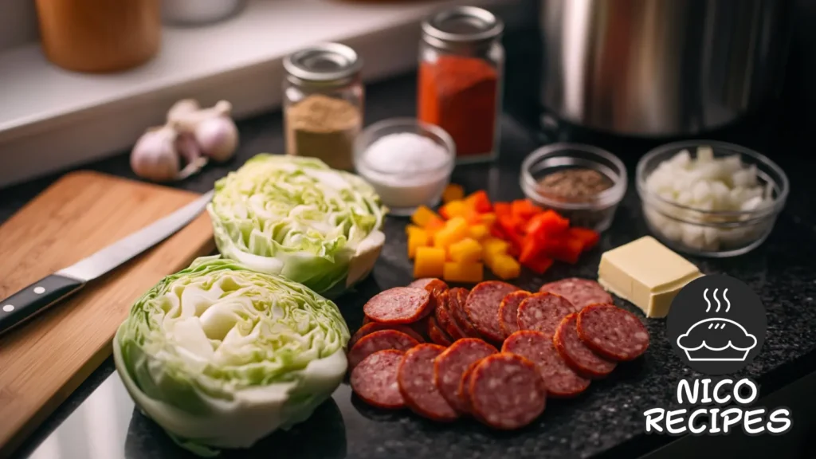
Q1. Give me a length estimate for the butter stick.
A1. 0.075 metres

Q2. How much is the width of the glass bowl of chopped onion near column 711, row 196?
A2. 0.112 metres

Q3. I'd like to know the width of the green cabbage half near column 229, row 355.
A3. 0.147 metres

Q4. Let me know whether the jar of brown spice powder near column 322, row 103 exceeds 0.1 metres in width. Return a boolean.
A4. false

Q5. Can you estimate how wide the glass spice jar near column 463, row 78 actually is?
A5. 0.068 metres

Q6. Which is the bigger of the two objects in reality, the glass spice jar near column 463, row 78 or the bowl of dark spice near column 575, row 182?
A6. the glass spice jar

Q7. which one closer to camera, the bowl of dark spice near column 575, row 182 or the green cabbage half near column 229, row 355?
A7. the green cabbage half

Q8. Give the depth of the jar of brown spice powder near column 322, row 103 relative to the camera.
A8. 1.157 metres

